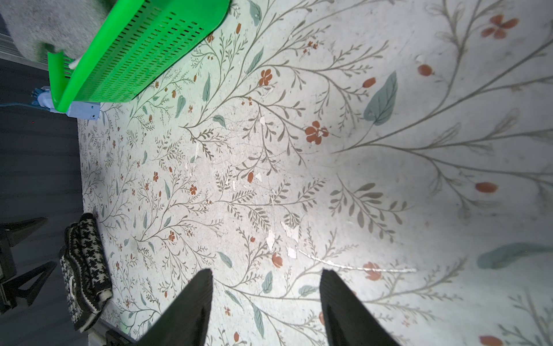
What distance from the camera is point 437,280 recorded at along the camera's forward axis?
0.120m

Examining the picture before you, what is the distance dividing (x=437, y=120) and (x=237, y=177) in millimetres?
176

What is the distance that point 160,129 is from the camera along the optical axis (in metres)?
0.318

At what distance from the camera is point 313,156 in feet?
0.548

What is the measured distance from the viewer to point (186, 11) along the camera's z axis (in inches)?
7.54

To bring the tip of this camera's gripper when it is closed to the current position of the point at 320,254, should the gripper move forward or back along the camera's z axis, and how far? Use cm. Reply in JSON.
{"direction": "forward", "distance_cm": 6.8}

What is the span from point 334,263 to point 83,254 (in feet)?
1.920

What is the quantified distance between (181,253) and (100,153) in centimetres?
39.4

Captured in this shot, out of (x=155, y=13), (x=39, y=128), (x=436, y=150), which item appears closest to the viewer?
(x=436, y=150)

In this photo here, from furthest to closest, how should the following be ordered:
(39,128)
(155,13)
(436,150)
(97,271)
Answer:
(39,128) > (97,271) > (155,13) > (436,150)

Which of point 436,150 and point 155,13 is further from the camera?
point 155,13

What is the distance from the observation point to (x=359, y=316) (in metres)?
0.065

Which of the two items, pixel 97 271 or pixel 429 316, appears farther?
pixel 97 271

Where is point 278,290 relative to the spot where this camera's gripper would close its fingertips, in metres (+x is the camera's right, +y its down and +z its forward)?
(0.008, 0.057, 0.092)

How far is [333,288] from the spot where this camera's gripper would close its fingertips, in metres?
0.030

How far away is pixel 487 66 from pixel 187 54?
12.04 inches

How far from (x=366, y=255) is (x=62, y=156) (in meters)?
0.841

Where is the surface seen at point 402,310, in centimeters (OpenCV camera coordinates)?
(9.0, 8.8, 13.0)

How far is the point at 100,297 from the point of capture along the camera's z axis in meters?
0.428

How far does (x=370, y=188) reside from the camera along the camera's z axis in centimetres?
14.1

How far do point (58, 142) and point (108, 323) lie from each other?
510mm

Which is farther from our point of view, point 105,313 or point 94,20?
point 105,313

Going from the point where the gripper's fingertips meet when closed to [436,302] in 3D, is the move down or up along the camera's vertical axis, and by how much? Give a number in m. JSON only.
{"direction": "down", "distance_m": 0.026}

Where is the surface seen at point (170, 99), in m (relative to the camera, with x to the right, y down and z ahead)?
(-0.153, -0.102, 0.299)

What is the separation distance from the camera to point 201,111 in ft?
0.842

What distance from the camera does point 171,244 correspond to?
0.299m

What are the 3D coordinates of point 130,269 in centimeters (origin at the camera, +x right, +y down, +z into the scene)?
(-27.9, 18.6, 38.8)
